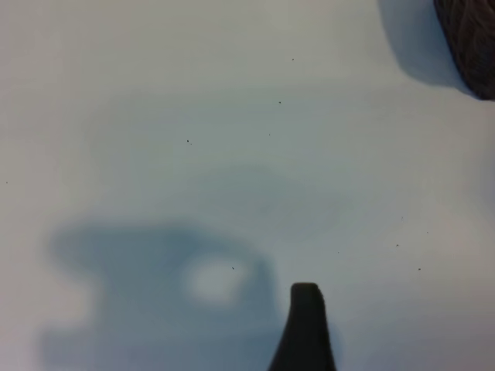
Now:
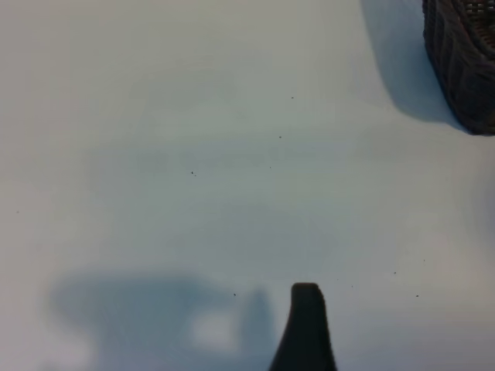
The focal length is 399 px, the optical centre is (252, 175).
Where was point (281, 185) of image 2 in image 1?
[281, 152]
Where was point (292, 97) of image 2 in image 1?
[294, 59]
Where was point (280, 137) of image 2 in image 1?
[280, 101]
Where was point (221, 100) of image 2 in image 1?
[219, 62]
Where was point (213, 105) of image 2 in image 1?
[210, 67]
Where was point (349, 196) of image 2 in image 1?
[350, 164]
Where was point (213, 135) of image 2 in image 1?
[211, 99]
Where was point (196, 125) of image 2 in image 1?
[192, 88]
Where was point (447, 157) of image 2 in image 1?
[453, 123]
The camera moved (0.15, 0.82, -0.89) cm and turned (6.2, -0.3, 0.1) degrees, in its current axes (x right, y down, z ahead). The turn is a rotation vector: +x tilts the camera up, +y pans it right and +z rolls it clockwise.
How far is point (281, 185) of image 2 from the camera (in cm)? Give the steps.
In image 1: (281, 152)
Lens distortion: small
Without the rotation = (281, 152) rotated by (-6.2, 0.3, -0.1) degrees = (283, 195)
Shift in y = 195 - 185 = 10 px
Pixels from centre = 195 - 175 = 20 px
Depth = (focal length * move down - pixels from centre * move ahead) / shift = (399 * 0.82 - 20 * (-0.89)) / 10 = (327.18 - (-17.8)) / 10 = 344.98 / 10 = 34.5 cm
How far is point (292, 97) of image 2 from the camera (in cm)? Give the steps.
In image 1: (294, 59)
Lens distortion: small
Without the rotation = (294, 59) rotated by (-6.2, 0.3, -0.1) degrees = (295, 104)
Shift in y = 104 - 97 = 7 px, too small to triangulate
Depth ~ 38.5 cm
